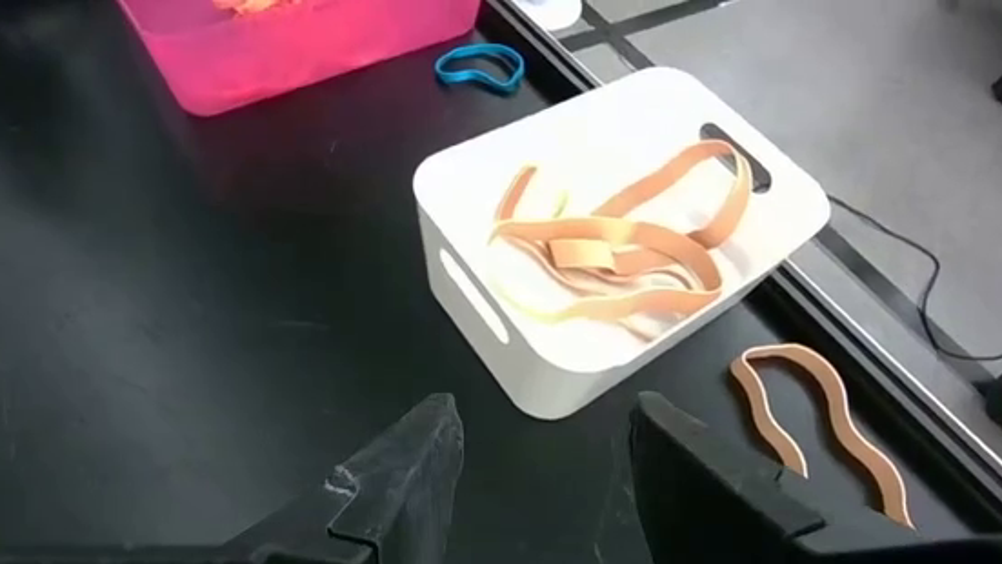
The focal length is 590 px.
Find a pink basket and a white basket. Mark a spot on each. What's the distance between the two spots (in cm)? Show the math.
Pink basket: pixel (235, 60), depth ≈ 37.6 cm
White basket: pixel (599, 139), depth ≈ 35.5 cm
Gap in the image plane ≈ 23.6 cm
Depth gap = 37.6 - 35.5 = 2.1 cm
Distance = √(gap in the image plane² + depth gap²) = √(23.6² + 2.1²) = 23.7 cm
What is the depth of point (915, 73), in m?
2.05
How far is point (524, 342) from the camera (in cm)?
25.7
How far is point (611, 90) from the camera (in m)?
0.34
